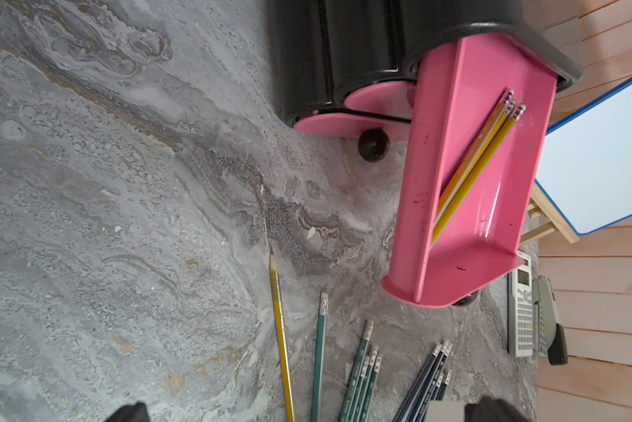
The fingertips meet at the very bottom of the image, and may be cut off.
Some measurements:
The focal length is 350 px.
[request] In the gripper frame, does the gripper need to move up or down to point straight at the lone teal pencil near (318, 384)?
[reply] Go down.
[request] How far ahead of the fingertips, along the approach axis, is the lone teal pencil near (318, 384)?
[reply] Something like 5.7in.
